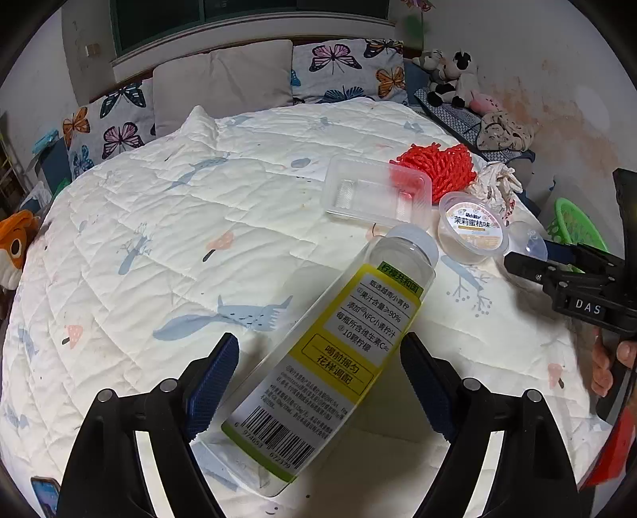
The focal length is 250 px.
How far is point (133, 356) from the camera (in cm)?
13.6
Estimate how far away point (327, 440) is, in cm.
7.5
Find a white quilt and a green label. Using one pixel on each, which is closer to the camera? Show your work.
White quilt: pixel (122, 259), depth: about 18.3 cm
Green label: pixel (385, 267), depth: about 11.6 cm
Compare the depths: 11.6 < 18.3
Closer to the camera: green label
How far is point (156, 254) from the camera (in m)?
0.186
